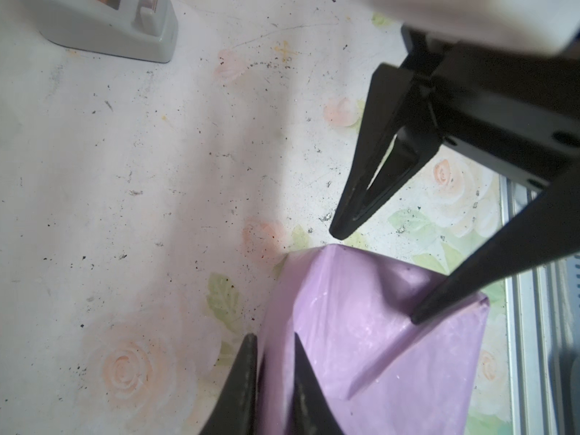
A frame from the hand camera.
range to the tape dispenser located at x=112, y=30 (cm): 19.8
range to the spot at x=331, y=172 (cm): 26.5
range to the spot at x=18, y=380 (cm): 17.6
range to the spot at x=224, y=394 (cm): 6.7
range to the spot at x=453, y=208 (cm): 29.7
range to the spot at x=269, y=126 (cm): 25.4
